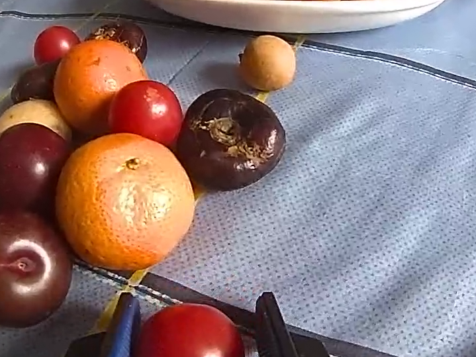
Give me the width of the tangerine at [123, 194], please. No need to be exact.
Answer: Width-wise, the tangerine at [123, 194] comes in at 4 centimeters.
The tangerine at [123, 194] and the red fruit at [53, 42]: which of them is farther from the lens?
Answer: Given the tangerine at [123, 194] and the red fruit at [53, 42], the farther one from the lens is the red fruit.
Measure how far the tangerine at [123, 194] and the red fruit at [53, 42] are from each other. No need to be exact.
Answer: The actual distance between the tangerine at [123, 194] and the red fruit at [53, 42] is close to 14 centimeters.
